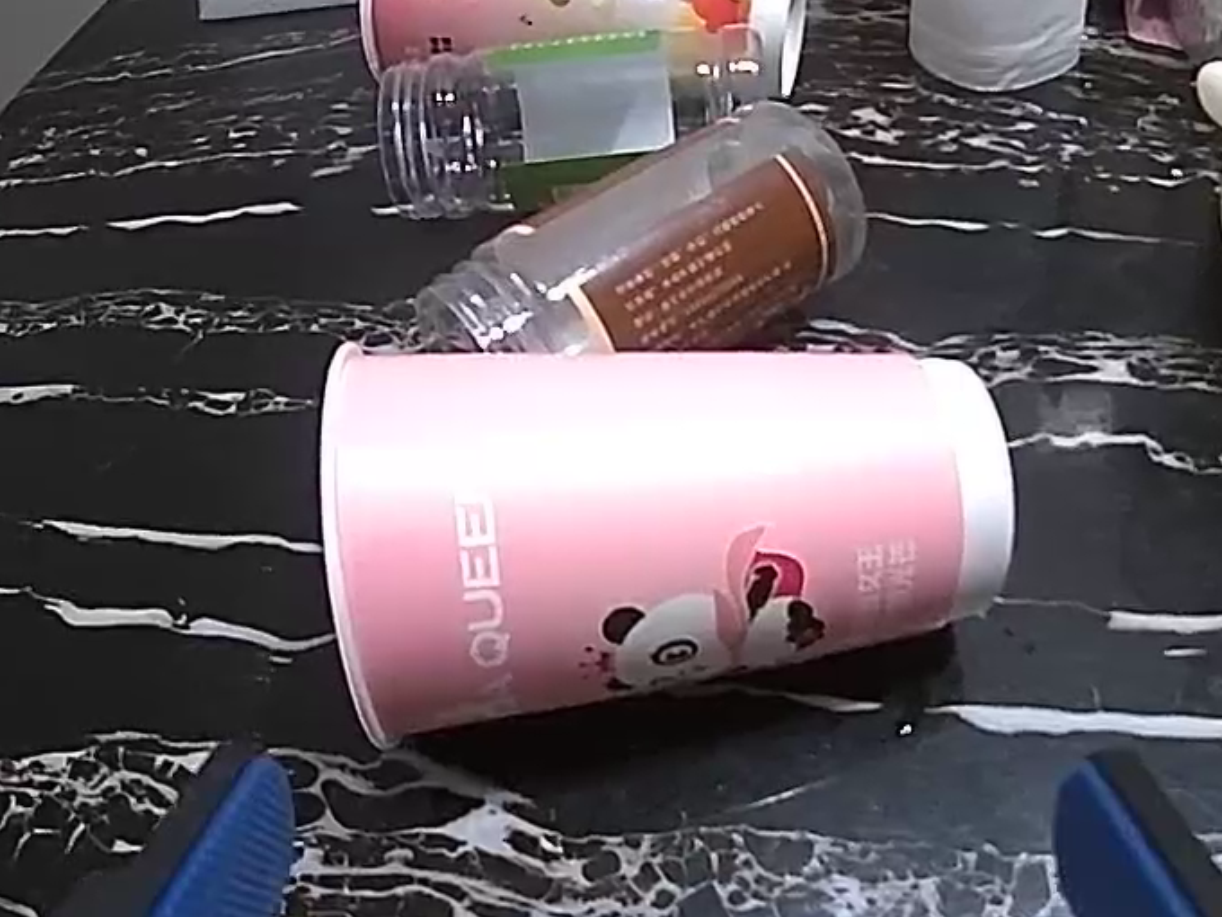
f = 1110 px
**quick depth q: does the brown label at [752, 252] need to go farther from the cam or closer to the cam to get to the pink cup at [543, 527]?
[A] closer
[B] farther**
A

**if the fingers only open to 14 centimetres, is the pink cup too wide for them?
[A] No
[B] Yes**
A

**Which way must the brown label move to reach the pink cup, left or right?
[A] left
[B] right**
A

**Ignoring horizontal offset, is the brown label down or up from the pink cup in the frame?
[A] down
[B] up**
B

